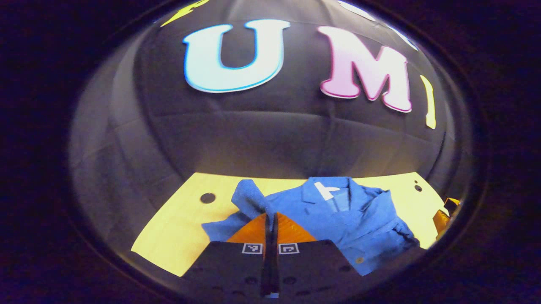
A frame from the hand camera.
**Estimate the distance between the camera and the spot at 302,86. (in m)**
0.337

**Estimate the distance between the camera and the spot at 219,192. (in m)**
0.420

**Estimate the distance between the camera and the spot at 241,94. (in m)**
0.360

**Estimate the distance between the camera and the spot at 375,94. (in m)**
0.302

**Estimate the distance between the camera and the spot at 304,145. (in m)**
0.426

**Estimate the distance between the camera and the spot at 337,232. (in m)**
0.233

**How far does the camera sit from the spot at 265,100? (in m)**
0.366

